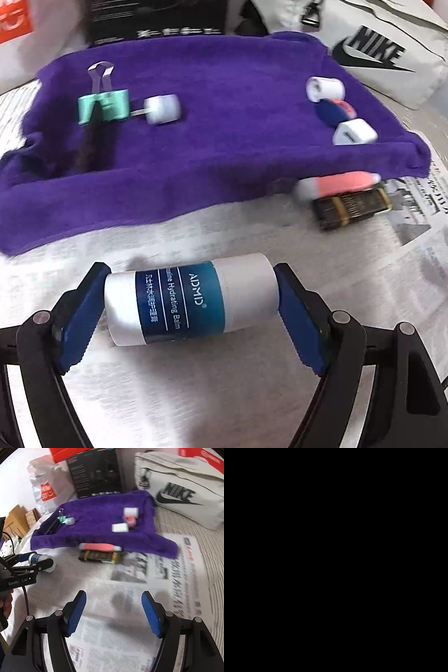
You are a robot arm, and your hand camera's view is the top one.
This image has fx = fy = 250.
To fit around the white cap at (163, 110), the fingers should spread 31 millimetres.
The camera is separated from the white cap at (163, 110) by 188 millimetres.
